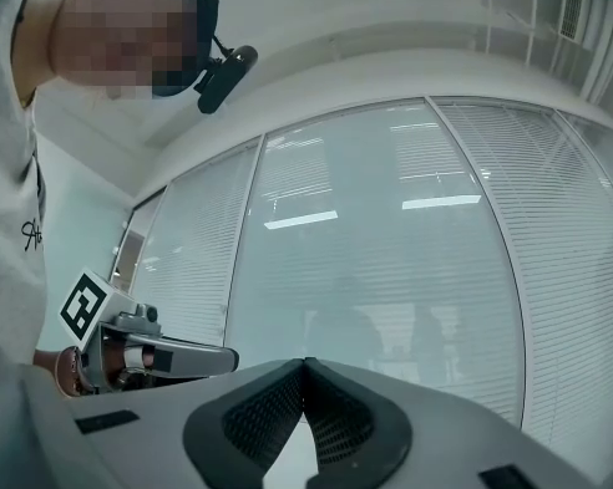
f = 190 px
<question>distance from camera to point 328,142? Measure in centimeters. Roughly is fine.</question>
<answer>96 centimeters</answer>
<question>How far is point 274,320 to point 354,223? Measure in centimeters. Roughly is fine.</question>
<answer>47 centimeters</answer>
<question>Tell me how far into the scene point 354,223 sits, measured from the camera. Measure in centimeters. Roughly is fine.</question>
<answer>70 centimeters</answer>
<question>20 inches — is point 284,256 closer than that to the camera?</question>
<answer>no</answer>
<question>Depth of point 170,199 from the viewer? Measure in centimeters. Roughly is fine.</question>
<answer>142 centimeters</answer>
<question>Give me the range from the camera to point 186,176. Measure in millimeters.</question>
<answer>1479 millimeters</answer>
